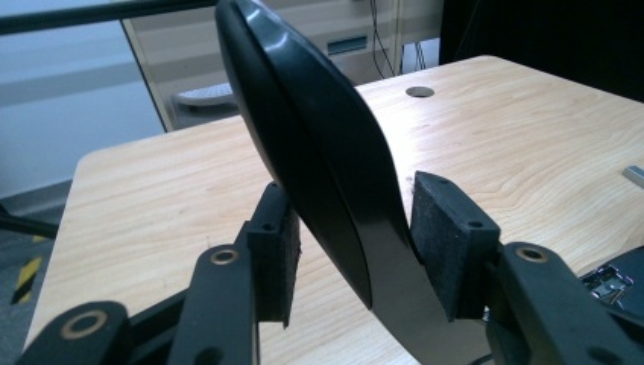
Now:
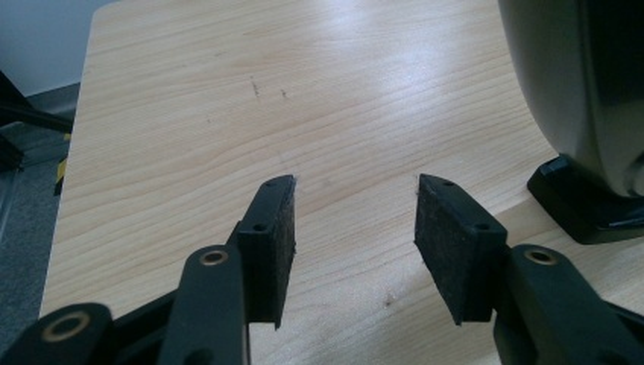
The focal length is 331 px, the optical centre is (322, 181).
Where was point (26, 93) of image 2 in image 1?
[2, 194]
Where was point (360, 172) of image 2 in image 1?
[290, 340]
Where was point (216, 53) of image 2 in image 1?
[180, 209]
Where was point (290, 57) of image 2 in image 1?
[243, 214]
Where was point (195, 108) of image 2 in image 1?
[155, 269]
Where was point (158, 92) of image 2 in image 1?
[125, 250]
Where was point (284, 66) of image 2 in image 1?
[237, 223]
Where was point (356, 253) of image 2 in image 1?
out of view
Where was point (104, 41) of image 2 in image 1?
[83, 193]
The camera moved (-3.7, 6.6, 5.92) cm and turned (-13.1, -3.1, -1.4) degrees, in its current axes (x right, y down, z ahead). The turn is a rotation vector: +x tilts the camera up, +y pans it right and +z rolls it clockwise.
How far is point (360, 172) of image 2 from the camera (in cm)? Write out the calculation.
Same point in image 1: (290, 340)
Lens distortion: small
With the camera's turn undone = (290, 340) rotated by (13.1, 3.1, 1.4) degrees = (307, 254)
Disparity in y = 254 − 172 = 82 px
Pixels from centre = 254 − 181 = 73 px
Depth = (focal length × move down − pixels from centre × move ahead) ÷ disparity = (331 × 6.6 − 73 × 5.92) ÷ 82 = (2184.6 − 432.16) ÷ 82 = 1752.44 ÷ 82 = 21.4 cm
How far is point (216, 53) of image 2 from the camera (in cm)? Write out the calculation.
Same point in image 1: (180, 209)
Lens distortion: small
With the camera's turn undone = (180, 209) rotated by (13.1, 3.1, 1.4) degrees = (200, 130)
Disparity in y = 130 − 53 = 77 px
Pixels from centre = 130 − 181 = -51 px
Depth = (focal length × move down − pixels from centre × move ahead) ÷ disparity = (331 × 6.6 − (-51) × 5.92) ÷ 77 = (2184.6 − (-301.92)) ÷ 77 = 2486.52 ÷ 77 = 32.3 cm
